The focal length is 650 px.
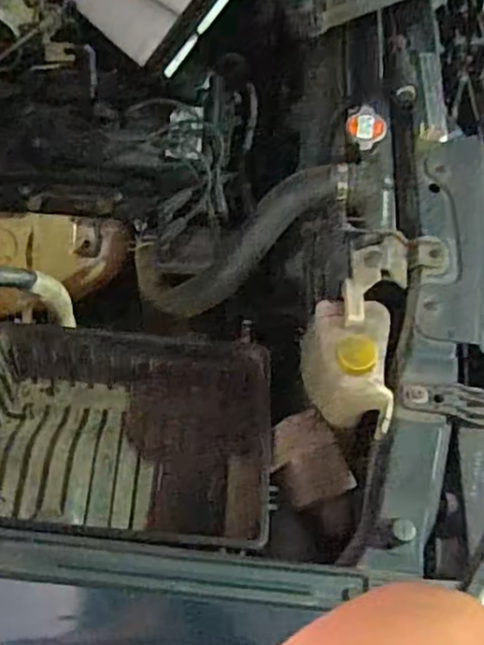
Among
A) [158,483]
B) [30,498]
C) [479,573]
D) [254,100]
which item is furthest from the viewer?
[254,100]

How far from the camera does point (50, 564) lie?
19.12 inches

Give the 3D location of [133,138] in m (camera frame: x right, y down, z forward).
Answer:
(-0.141, -0.232, 0.828)

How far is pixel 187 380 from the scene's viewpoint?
83.7cm

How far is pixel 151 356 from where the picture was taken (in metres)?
0.798

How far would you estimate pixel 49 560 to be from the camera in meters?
0.487

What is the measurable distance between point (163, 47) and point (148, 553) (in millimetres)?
599

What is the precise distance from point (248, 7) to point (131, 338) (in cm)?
51.3

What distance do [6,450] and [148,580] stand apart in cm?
29.3

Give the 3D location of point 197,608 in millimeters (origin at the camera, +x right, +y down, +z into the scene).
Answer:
(-50, 309, 687)

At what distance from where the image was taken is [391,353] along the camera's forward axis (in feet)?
2.209

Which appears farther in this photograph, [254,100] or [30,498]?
[254,100]

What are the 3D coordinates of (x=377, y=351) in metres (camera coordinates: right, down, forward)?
(0.129, 0.030, 0.648)

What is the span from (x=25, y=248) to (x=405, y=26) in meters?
0.595

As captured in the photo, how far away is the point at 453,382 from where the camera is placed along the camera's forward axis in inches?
26.12

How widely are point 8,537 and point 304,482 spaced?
320mm

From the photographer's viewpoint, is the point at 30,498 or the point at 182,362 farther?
the point at 182,362

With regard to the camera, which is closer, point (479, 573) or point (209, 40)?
point (479, 573)

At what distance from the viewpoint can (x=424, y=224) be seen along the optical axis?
2.449 ft

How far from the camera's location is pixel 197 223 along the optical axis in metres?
0.824

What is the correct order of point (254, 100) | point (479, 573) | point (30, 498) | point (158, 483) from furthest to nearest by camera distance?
point (254, 100), point (158, 483), point (30, 498), point (479, 573)

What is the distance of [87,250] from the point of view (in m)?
0.923

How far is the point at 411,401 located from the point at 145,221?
45.1 centimetres
